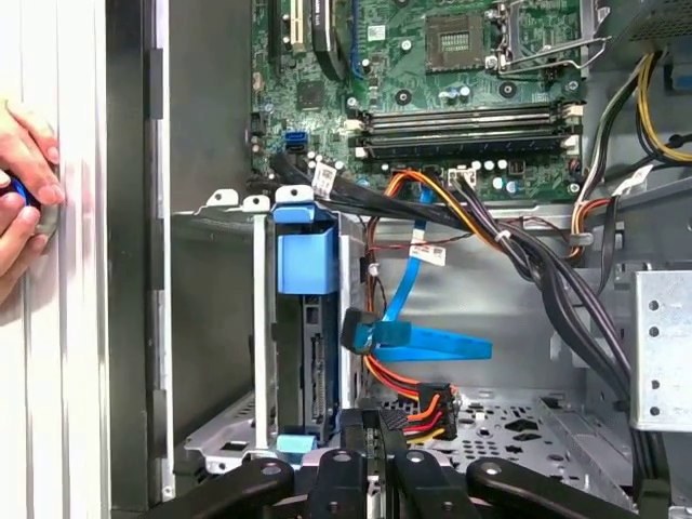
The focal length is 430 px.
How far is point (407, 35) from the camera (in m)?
0.32
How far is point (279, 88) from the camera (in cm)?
33.7
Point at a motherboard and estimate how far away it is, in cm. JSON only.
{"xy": [448, 89], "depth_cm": 31.5}
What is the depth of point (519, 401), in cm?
32.1
